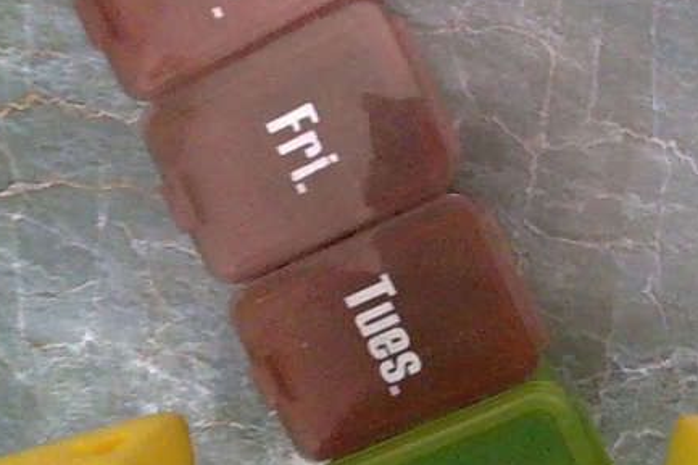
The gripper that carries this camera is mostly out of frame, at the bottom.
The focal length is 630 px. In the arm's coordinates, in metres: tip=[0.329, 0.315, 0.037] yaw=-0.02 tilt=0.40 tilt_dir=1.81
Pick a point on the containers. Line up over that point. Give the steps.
Containers: at (326, 196)
Going straight down, the gripper lands at: (429, 445)
Offset right in the picture ≈ -0.009 m
Offset up in the picture ≈ 0.039 m
Picture right, in the arm's axes = (cos(yaw), sin(yaw)) = (cos(-0.02), sin(-0.02)) = (1.000, -0.020)
Picture up, in the arm's axes = (-sin(yaw), cos(yaw)) = (0.020, 1.000)
Move = offset right × picture right + offset up × picture up = -0.009 × (1.000, -0.020) + 0.039 × (0.020, 1.000) = (-0.008, 0.039) m
New position = tip + move = (0.329, 0.315) + (-0.008, 0.039) = (0.321, 0.354) m
Length of the move = √((-0.008)² + 0.039²) = 0.040 m
Lined up already (within 0.02 m)? 0.040 ≥ 0.02, so no
